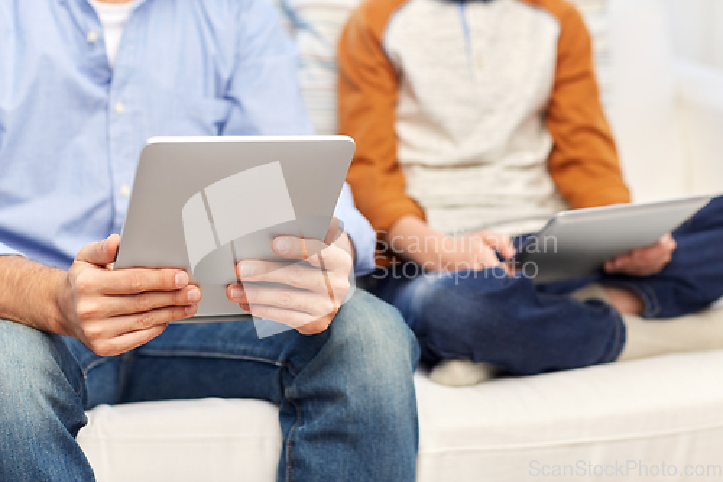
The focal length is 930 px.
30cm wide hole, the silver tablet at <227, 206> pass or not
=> Yes
